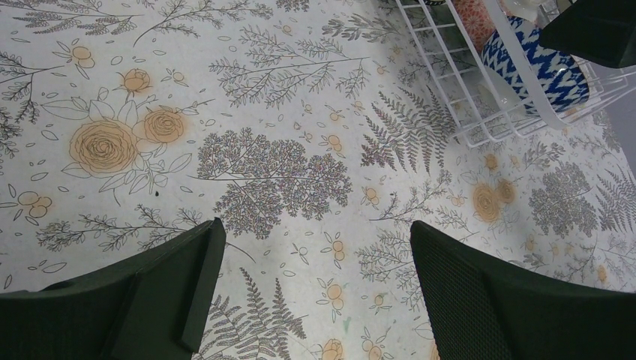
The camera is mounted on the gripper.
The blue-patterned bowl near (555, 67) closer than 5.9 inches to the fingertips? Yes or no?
No.
